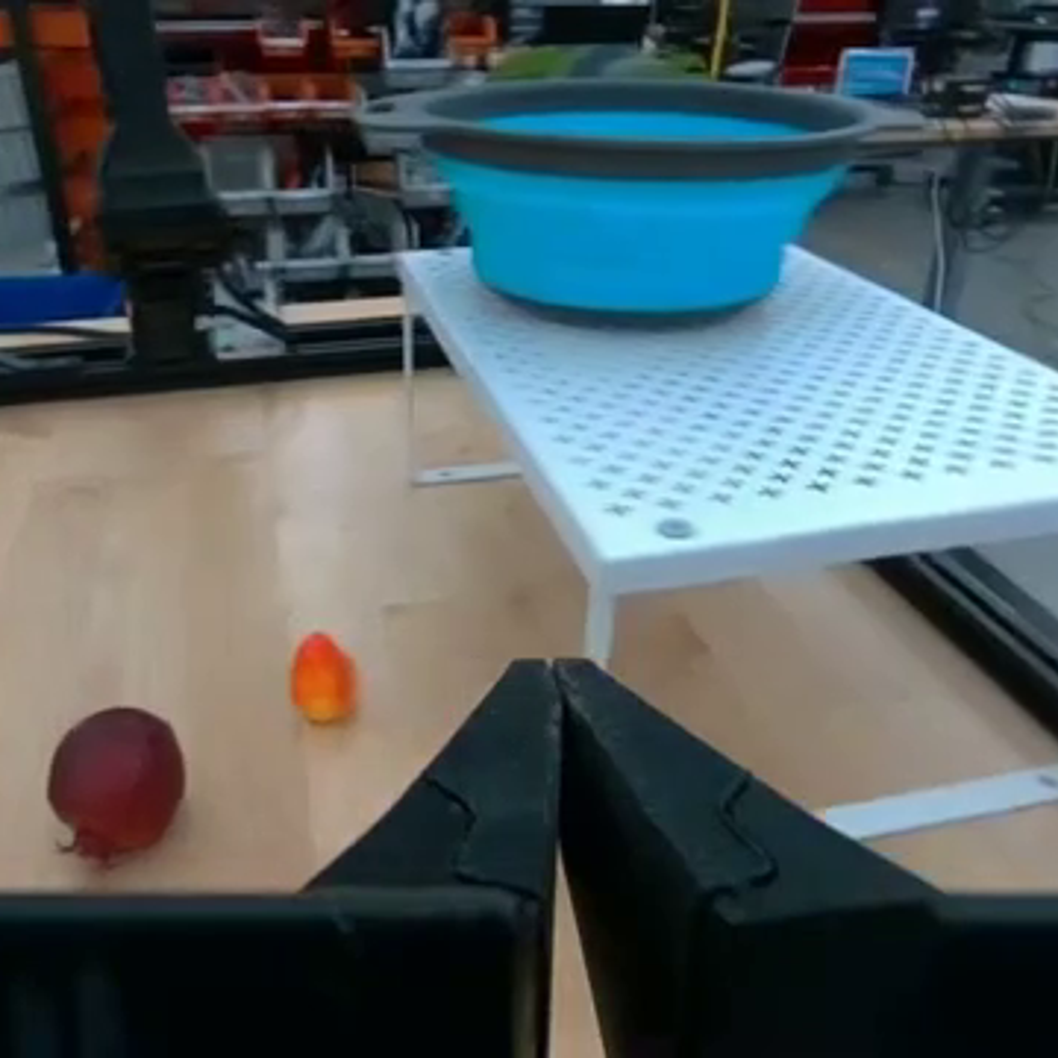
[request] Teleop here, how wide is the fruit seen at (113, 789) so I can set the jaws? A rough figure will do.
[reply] My estimate is 44 millimetres.
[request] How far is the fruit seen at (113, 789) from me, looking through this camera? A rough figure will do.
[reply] Around 324 millimetres.
